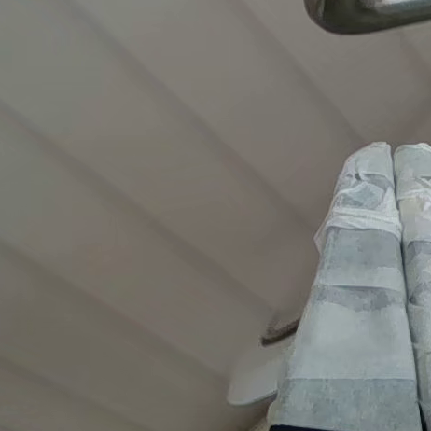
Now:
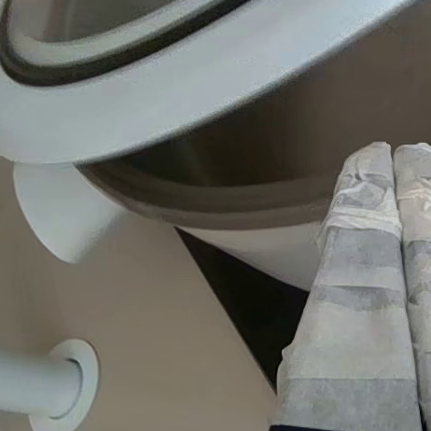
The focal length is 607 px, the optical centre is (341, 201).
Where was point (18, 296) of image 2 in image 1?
out of view
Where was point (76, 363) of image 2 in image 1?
out of view
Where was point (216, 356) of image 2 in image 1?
out of view
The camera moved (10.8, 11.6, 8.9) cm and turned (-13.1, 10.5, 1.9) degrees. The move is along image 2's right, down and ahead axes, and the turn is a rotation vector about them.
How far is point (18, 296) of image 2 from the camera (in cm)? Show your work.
Match in image 1: out of view, so can't triangulate
Depth ≈ 40.7 cm
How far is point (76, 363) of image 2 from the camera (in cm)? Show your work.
Match in image 1: out of view, so can't triangulate
Depth ≈ 35.6 cm
